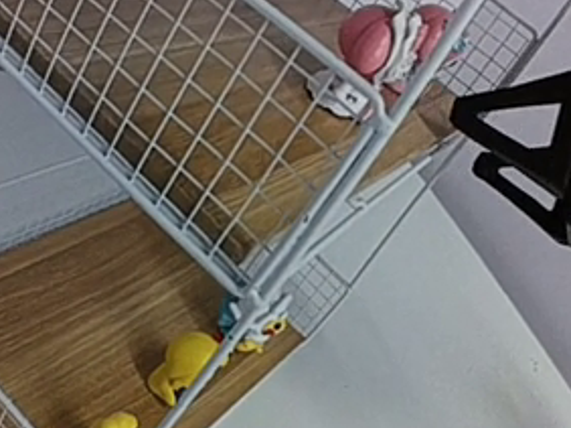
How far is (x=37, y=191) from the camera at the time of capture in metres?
0.553

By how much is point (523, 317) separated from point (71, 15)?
788mm

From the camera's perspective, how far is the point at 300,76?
337 mm

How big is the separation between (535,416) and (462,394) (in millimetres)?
114

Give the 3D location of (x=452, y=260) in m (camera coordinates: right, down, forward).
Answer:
(0.212, 0.059, 0.856)

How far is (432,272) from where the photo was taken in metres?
0.804

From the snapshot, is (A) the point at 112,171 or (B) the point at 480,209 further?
(B) the point at 480,209

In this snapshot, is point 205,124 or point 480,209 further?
point 480,209

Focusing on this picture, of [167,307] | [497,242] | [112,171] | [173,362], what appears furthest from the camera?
[497,242]

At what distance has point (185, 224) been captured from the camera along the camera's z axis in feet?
0.743

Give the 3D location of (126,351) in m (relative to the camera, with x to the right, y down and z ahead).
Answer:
(-0.111, 0.097, 0.467)

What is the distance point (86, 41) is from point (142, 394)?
26.9 centimetres

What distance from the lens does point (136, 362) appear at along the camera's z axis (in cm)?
46.4

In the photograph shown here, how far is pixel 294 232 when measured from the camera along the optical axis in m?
0.191

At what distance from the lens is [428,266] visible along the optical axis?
81.1 cm

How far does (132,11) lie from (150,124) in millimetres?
84

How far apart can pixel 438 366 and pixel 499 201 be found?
33.2 cm

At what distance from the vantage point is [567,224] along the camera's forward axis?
37.8cm

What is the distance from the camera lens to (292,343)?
1.871 ft

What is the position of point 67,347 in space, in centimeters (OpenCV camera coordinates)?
(-14.6, 9.0, 44.2)

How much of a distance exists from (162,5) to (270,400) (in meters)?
0.327

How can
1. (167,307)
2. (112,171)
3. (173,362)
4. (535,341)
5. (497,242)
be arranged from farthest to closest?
1. (497,242)
2. (535,341)
3. (167,307)
4. (173,362)
5. (112,171)
